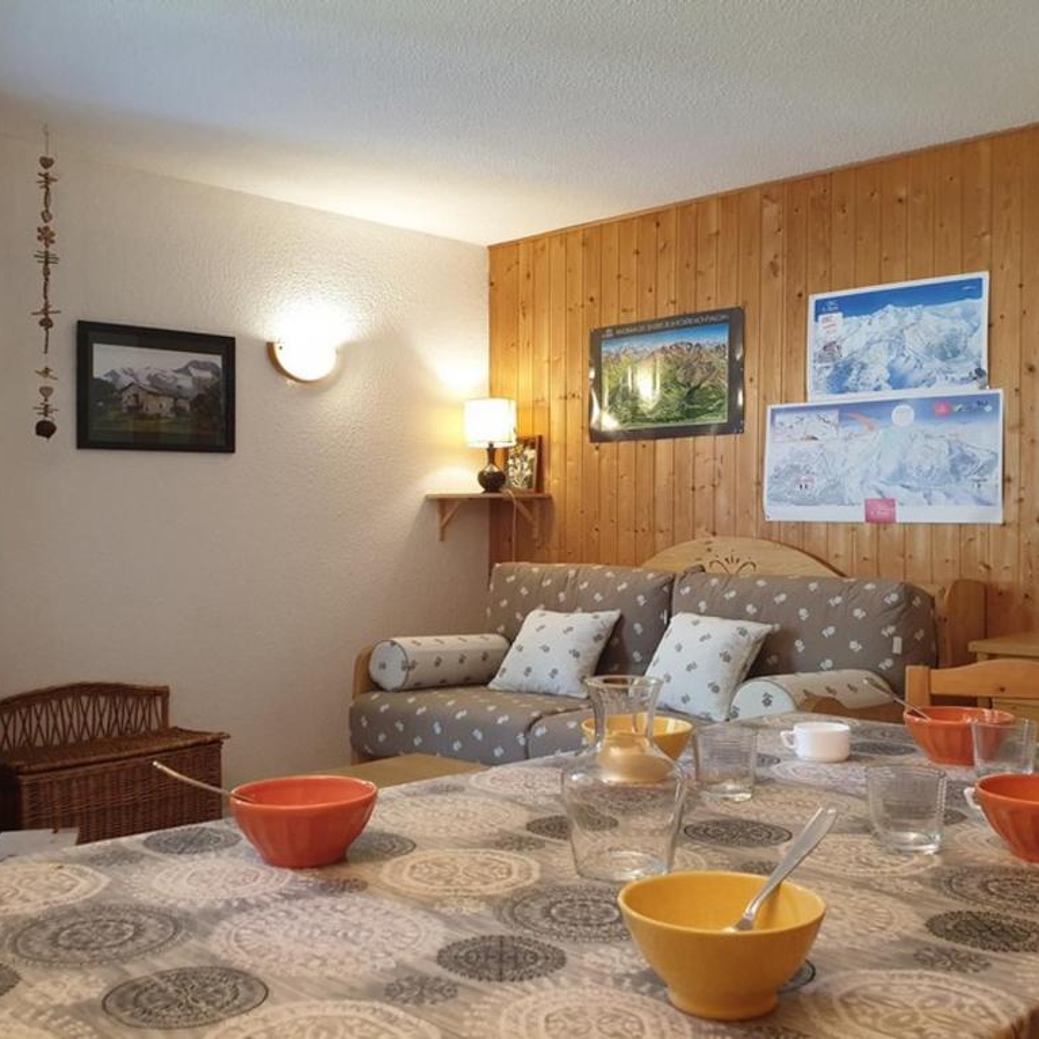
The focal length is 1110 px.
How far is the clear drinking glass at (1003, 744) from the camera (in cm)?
149.8
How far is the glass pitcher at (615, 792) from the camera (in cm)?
111.6
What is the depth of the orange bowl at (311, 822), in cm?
114.5
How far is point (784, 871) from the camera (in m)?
0.94
